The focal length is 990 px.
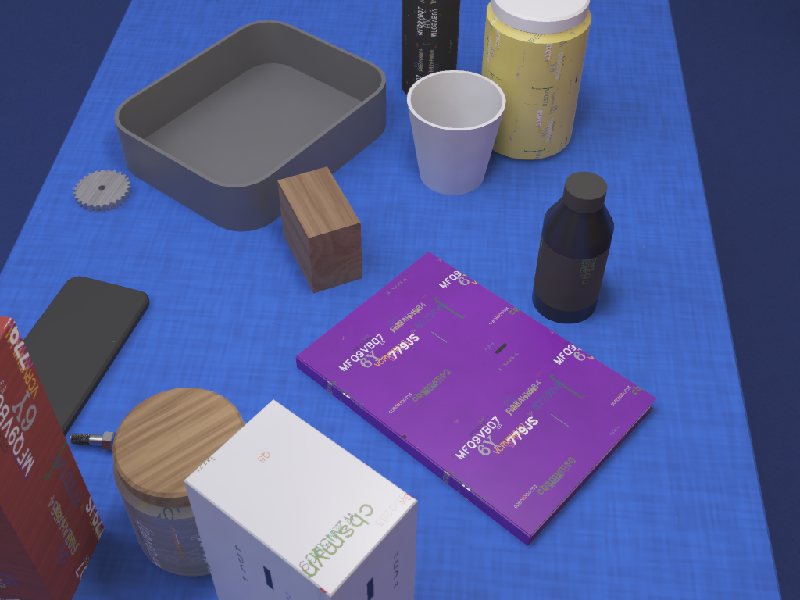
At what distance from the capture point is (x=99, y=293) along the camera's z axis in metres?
0.78

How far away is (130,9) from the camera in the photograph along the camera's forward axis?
1072 mm

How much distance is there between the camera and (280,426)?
515 millimetres

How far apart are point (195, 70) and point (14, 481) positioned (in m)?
0.51

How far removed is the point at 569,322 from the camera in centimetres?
77.5

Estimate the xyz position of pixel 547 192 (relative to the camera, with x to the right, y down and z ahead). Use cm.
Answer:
(13.1, -9.5, 87.9)

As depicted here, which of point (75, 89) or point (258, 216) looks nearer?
point (258, 216)

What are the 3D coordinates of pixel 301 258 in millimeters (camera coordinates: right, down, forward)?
(-79, -34, 797)

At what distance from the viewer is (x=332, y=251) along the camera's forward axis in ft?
2.53

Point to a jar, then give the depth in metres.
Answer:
(162, 467), 0.573 metres

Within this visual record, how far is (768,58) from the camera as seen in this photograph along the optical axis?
2.26m

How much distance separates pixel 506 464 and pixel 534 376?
80 mm

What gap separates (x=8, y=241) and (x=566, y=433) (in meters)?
1.45

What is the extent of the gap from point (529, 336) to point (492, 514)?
0.15 m

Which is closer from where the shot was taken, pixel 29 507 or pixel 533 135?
pixel 29 507

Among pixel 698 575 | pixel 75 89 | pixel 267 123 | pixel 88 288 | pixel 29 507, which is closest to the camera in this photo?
pixel 29 507

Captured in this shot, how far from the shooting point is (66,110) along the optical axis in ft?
6.94

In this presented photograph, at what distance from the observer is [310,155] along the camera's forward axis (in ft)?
2.79

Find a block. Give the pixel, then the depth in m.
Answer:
(321,229), 0.756 m
